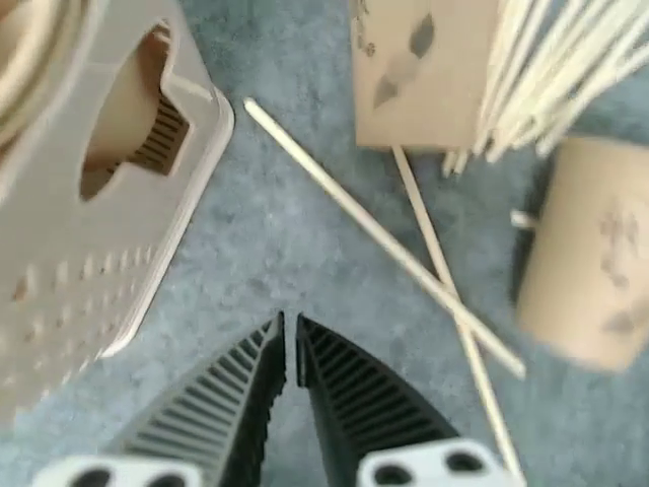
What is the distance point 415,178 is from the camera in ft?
0.717

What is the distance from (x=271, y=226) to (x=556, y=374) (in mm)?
174

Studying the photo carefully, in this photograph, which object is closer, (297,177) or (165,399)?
(165,399)

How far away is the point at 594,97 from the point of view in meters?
0.216

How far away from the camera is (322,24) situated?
0.657 feet

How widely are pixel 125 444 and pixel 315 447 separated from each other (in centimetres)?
18.8

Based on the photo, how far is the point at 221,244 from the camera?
21.9cm

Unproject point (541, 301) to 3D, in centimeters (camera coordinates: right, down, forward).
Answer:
(10.2, 2.8, 20.7)

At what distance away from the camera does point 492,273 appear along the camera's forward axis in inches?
9.20

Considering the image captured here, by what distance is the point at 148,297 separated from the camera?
22.1cm

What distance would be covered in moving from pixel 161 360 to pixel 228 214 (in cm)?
8.2

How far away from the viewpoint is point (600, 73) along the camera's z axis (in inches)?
8.20

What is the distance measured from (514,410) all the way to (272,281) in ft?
0.501

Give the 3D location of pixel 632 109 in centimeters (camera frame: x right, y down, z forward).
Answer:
(15.2, -6.1, 21.9)

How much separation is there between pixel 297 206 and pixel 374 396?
0.133m

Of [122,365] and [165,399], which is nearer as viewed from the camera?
[165,399]

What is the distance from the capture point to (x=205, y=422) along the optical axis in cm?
8.6

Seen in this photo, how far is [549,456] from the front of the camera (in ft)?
0.865

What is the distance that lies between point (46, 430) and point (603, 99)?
1.037 ft

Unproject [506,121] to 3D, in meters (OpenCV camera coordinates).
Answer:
(0.087, -0.053, 0.209)
